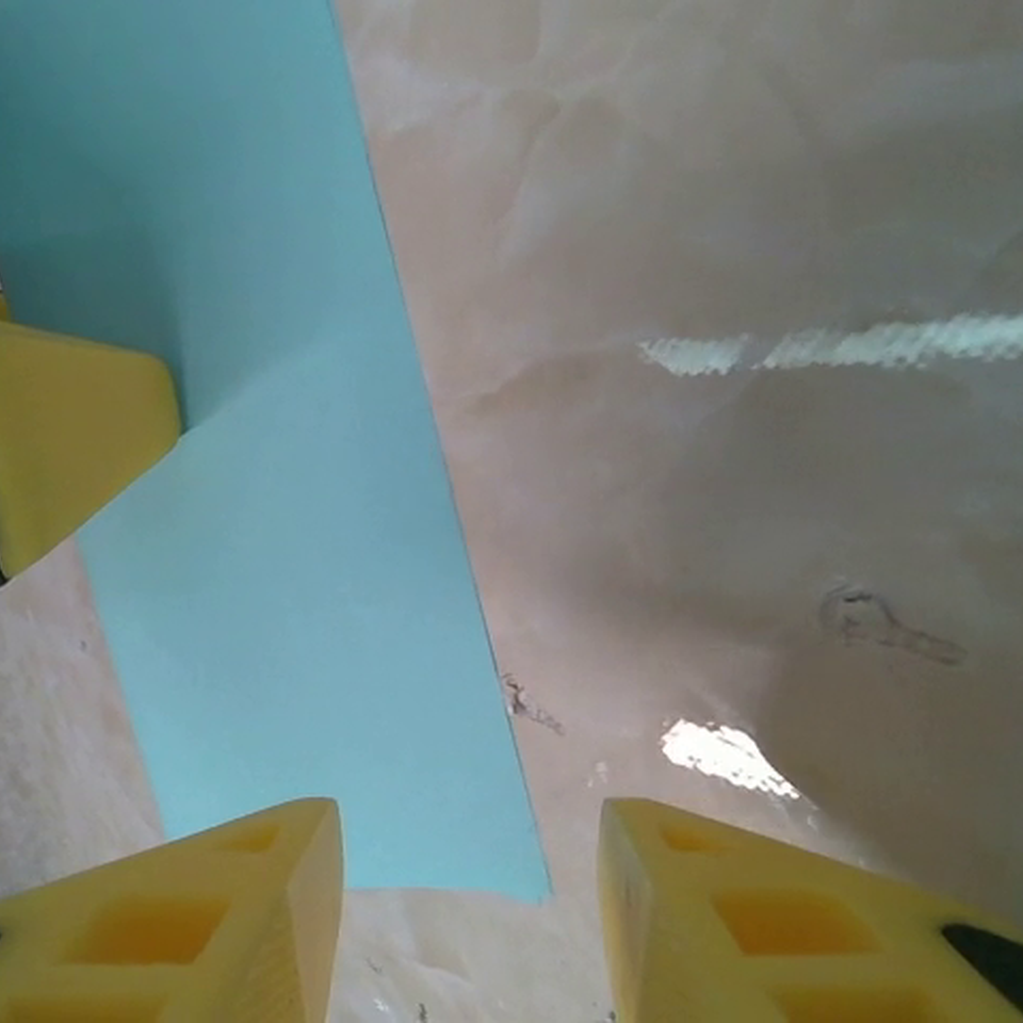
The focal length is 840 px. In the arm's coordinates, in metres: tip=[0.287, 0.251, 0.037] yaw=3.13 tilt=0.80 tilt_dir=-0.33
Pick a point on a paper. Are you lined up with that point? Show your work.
Paper: pixel (171, 171)
Going straight down, the gripper lands at: (624, 743)
Offset right in the picture ≈ -0.105 m
Offset up in the picture ≈ 0.086 m
Picture right, in the arm's axes = (cos(yaw), sin(yaw)) = (cos(3.13), sin(3.13)) = (-1.000, 0.012)
Picture up, in the arm's axes = (-sin(yaw), cos(yaw)) = (-0.012, -1.000)
Move = offset right * picture right + offset up * picture up = -0.105 * (-1.000, 0.012) + 0.086 * (-0.012, -1.000) = (0.104, -0.087) m
New position = tip + move = (0.287, 0.251) + (0.104, -0.087) = (0.391, 0.164) m
Distance to move = sqrt(0.104^2 + (-0.087)^2) = 0.136 m
Lined up (within 0.02 m)? 0.136 >= 0.02, so no
